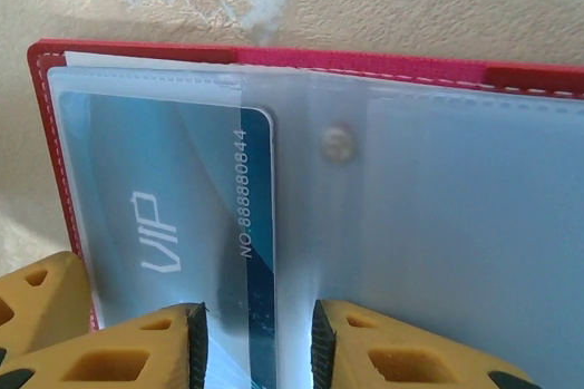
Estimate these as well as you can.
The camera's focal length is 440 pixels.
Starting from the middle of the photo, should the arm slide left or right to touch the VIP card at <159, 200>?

left

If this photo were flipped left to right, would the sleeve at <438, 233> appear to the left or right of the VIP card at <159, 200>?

left

